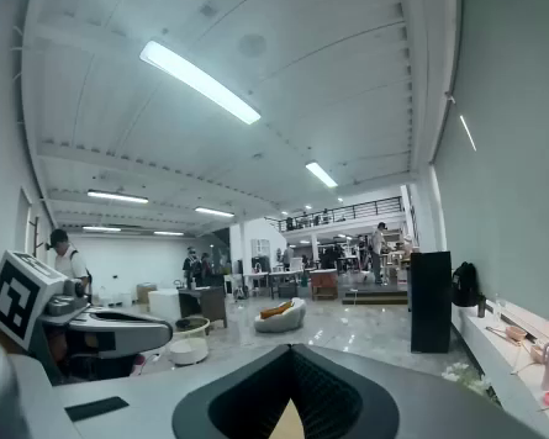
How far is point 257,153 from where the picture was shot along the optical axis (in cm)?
295.6

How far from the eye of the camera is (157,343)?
15.0cm

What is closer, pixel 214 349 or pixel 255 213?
pixel 214 349

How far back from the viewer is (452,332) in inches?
53.53

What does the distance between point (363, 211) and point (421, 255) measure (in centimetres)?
394.1

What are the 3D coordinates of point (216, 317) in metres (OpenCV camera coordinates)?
(-0.997, 1.587, 2.771)

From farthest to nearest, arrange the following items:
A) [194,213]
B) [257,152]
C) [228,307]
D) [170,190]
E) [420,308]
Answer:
[194,213] > [228,307] > [170,190] > [257,152] > [420,308]

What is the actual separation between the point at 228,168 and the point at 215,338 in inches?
109.97

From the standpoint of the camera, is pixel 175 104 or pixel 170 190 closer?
pixel 175 104

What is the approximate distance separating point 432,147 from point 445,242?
1536 mm

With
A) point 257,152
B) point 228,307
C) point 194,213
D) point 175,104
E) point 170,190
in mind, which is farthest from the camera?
point 194,213

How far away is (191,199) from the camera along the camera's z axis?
439.8 cm

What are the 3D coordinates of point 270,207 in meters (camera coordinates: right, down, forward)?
(-0.110, -0.339, 5.404)

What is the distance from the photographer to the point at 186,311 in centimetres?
288.2

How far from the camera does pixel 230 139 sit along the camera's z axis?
8.421ft

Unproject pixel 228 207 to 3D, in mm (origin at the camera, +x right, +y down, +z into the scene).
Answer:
(-1270, -339, 5217)

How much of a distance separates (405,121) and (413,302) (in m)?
2.427

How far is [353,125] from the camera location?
2.372 m

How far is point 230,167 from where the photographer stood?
3266 millimetres

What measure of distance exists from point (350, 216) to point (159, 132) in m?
4.923

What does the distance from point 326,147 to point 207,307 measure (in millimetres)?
3193

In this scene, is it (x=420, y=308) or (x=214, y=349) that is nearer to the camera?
(x=420, y=308)

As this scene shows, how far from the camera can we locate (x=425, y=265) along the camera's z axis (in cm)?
138.0
